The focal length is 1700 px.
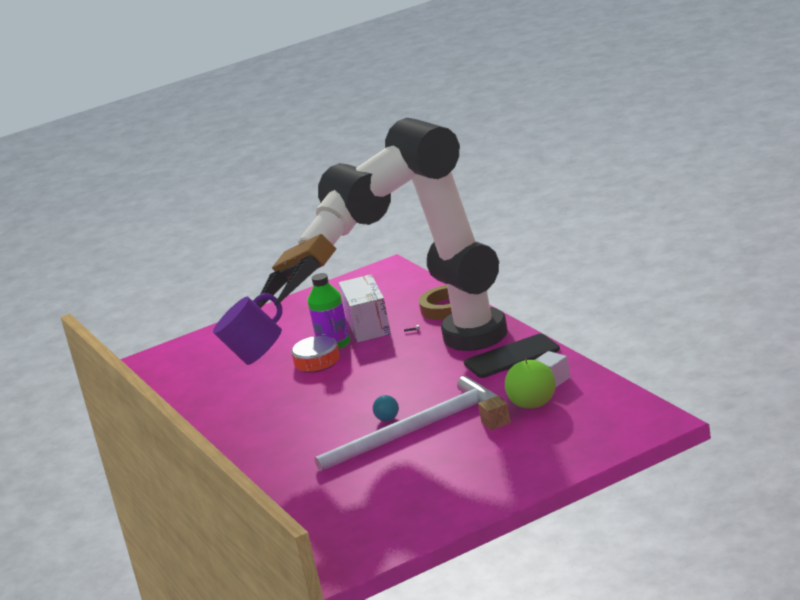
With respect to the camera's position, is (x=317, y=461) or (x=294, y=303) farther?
(x=294, y=303)

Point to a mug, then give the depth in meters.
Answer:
(249,328), 2.746 meters

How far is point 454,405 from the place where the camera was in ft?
9.23

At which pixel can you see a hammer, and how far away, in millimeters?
(407, 424), 2779 millimeters

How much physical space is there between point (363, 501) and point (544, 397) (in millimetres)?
359

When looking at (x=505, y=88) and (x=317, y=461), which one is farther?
(x=505, y=88)

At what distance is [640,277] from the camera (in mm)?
4714

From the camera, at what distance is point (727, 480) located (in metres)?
3.68

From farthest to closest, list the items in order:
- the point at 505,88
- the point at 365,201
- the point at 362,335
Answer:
the point at 505,88 > the point at 362,335 > the point at 365,201

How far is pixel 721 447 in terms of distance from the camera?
12.501ft

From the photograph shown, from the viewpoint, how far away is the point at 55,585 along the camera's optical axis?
3784 mm

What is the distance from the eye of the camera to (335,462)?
2728mm

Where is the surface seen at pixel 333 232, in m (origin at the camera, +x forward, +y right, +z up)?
(2.884, -0.113, 0.115)

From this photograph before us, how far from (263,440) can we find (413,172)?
1.714 ft

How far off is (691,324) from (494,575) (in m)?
1.16

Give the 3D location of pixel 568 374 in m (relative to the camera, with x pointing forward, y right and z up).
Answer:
(2.864, 0.285, -0.126)

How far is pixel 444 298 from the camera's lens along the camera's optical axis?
10.671 feet

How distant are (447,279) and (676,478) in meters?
0.99

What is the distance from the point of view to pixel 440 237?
2964 mm
